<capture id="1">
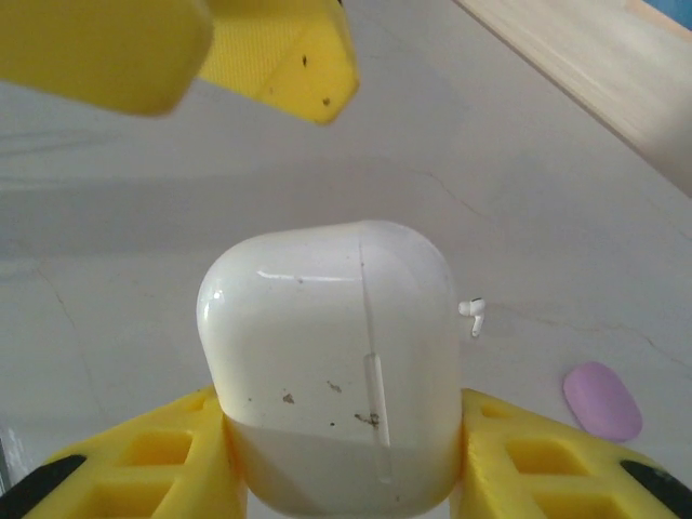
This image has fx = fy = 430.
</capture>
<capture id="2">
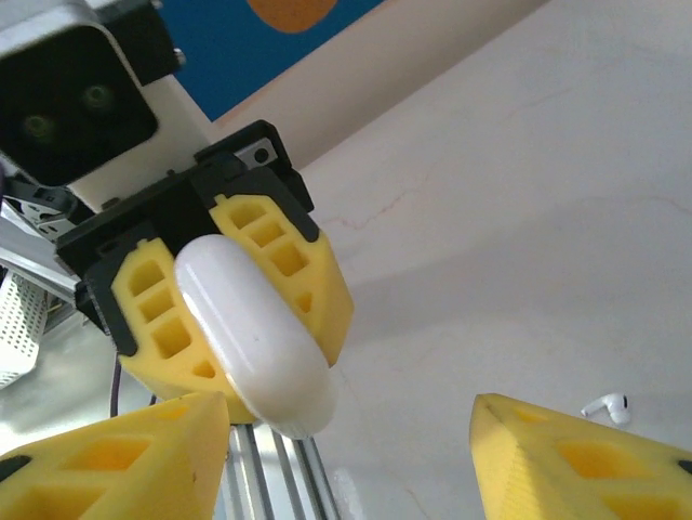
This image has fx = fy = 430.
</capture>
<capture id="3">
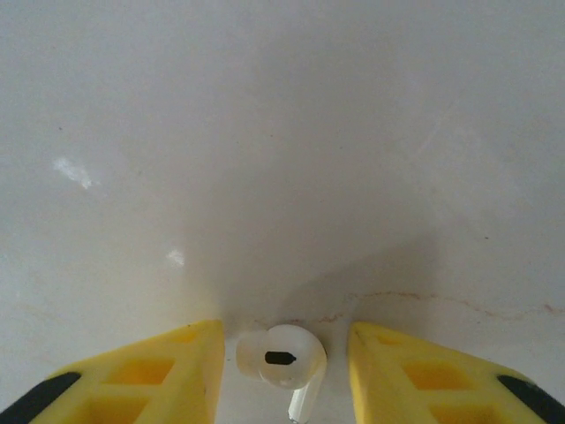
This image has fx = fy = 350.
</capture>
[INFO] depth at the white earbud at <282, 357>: 3.3 inches
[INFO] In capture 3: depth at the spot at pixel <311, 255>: 3.3 inches
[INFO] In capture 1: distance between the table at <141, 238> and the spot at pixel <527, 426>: 13.6 inches
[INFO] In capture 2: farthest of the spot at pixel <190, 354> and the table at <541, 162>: the table at <541, 162>
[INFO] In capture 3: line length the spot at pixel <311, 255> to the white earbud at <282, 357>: 1.0 inches
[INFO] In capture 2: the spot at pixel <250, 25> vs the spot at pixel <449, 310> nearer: the spot at pixel <449, 310>
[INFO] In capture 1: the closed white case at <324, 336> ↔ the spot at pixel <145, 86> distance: 1.8 inches
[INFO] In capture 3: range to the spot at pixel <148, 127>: 3.1 inches
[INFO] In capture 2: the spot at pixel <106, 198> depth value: 6.0 inches
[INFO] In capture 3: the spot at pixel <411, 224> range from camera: 3.1 inches
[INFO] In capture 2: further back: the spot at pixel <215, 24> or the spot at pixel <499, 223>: the spot at pixel <215, 24>
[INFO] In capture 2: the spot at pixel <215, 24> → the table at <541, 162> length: 18.5 inches
